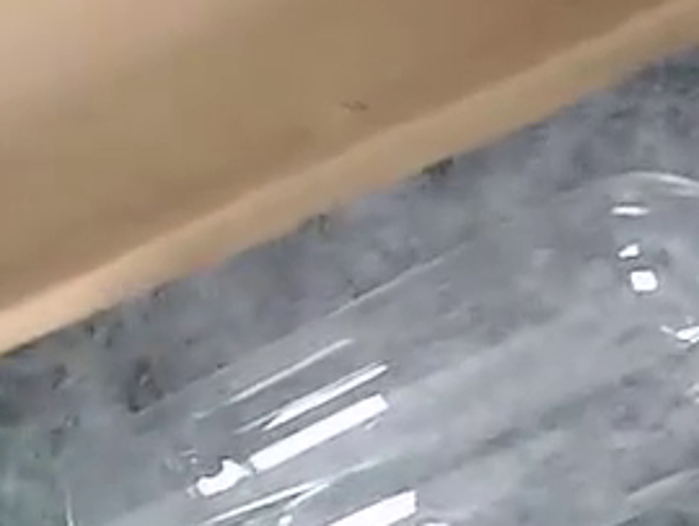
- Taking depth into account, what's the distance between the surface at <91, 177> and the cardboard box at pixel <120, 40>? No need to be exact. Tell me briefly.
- About 2 cm apart.
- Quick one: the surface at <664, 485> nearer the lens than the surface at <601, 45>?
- no
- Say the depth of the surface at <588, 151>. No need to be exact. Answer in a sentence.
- I'd say 17 cm.
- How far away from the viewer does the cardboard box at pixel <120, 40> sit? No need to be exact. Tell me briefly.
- Maybe 18 cm.
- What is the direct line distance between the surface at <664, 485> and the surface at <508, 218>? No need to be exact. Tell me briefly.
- About 5 cm, straight-line.
